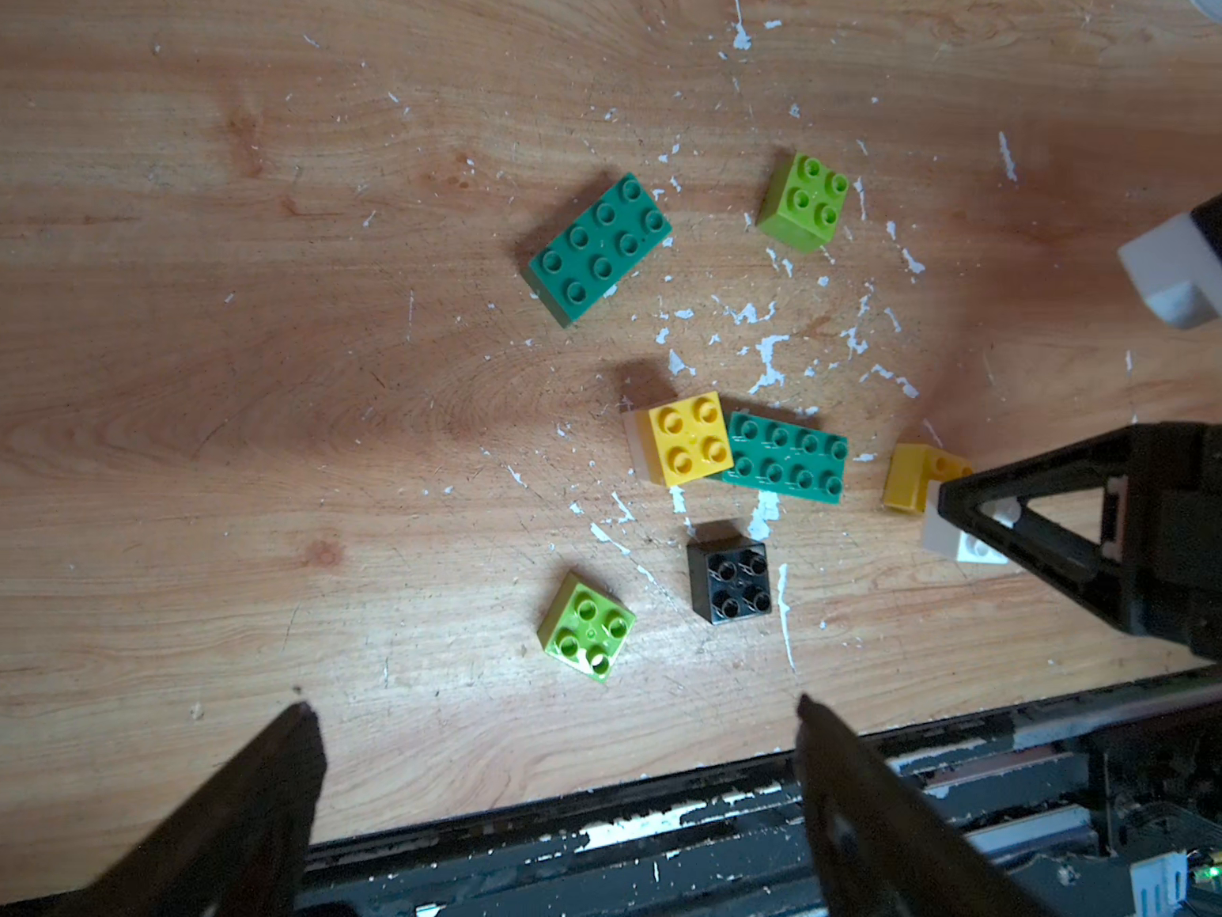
> Scanning the photo from top to bottom, which of the yellow brick at [918, 464] or the long green brick at [613, 236] would you reach last?
(a) the yellow brick
(b) the long green brick
a
> Suppose the picture is mirrored left-to-right. Is the long green brick at [613, 236] then to the left or right of the yellow brick at [918, 464]?
(a) right
(b) left
a
> Two claims: the yellow brick at [918, 464] is to the left of the long green brick at [613, 236], or the yellow brick at [918, 464] is to the right of the long green brick at [613, 236], from the camera's view. Which direction appears in the true claim: right or left?
(a) right
(b) left
a
